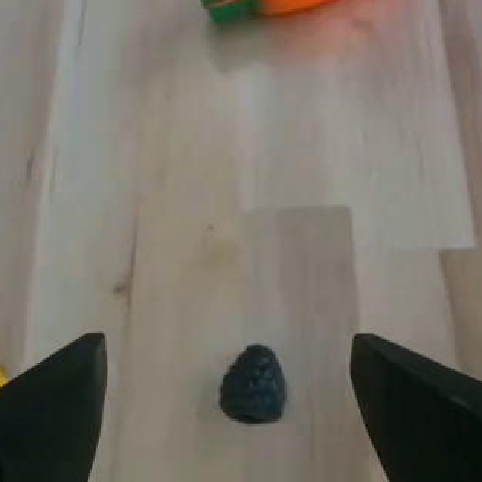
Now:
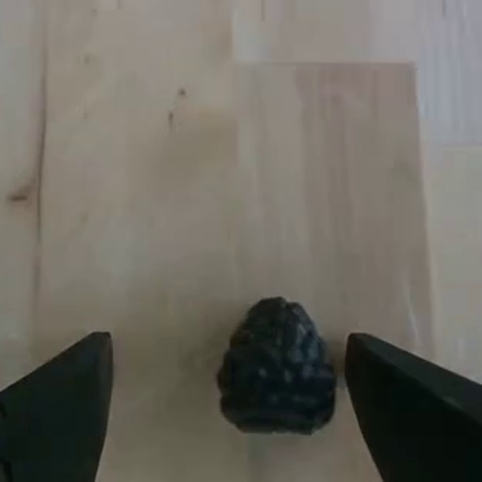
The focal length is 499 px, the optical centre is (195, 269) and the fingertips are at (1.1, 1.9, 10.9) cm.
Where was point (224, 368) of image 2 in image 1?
[221, 381]
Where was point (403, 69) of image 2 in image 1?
[343, 210]
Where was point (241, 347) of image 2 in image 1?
[231, 369]
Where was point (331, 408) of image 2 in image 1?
[282, 407]
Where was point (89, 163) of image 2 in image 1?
[158, 270]
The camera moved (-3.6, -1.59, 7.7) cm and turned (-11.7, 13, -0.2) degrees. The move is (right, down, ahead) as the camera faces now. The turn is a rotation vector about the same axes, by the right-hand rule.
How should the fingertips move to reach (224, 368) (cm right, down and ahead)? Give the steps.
Same point in image 1: (221, 381)
Lens distortion: small
Corrected for the turn = (221, 381) rotated by (11.7, -13, 0.2) degrees = (107, 278)
Disparity in x = 107 - 224 = -117 px
Pixels from centre = 107 - 195 = -88 px
Depth = (focal length * move right - pixels from centre * move ahead) / disparity = (499 * (-3.6) - (-88) * 7.7) / (-117) = (-1796.4 - (-677.6)) / (-117) = -1118.8 / (-117) = 9.6 cm
Right of the camera = (x - centre x) * depth / focal length = (224 - 195) * 9.6 / 499 = 0.6 cm
Down from the camera = (y - centre y) * depth / focal length = (368 - 269) * 9.6 / 499 = 1.9 cm
Offset = (right, down, depth) - fingertips = (0.6, 1.9, 9.6) - (1.1, 1.9, 10.9) = (-0.5, 0.0, -1.3) cm
Between the fingers? yes
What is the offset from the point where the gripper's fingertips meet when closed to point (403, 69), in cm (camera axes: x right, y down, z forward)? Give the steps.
Same point in image 1: (343, 210)
Lens distortion: small
Corrected for the turn = (343, 210) rotated by (11.7, -13, 0.2) degrees = (230, 107)
Disparity in x = 230 - 403 = -173 px
Pixels from centre = 230 - 195 = 35 px
Depth = (focal length * move right - pixels from centre * move ahead) / disparity = (499 * (-3.6) - 35 * 7.7) / (-173) = (-1796.4 - 269.5) / (-173) = -2065.9 / (-173) = 11.9 cm
Right of the camera = (x - centre x) * depth / focal length = (403 - 195) * 11.9 / 499 = 5.0 cm
Down from the camera = (y - centre y) * depth / focal length = (69 - 269) * 11.9 / 499 = -4.8 cm
Offset = (right, down, depth) - fingertips = (5.0, -4.8, 11.9) - (1.1, 1.9, 10.9) = (3.9, -6.7, 1.0) cm
Between the fingers? no
